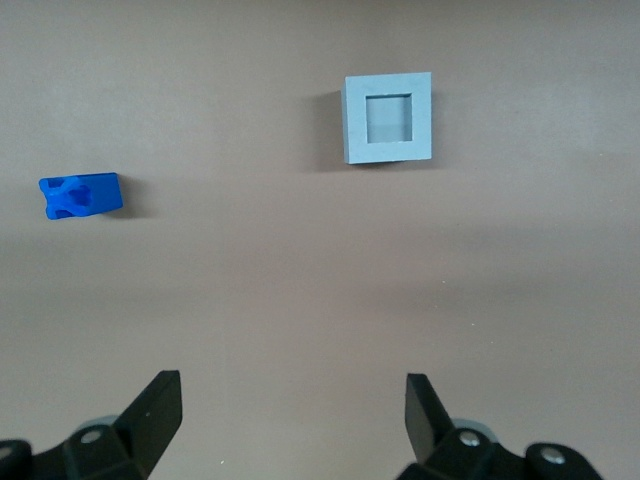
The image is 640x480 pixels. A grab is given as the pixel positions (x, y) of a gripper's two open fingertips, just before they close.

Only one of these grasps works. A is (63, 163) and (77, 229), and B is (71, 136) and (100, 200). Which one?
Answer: A

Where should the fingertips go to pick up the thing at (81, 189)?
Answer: [[46, 168], [101, 222]]

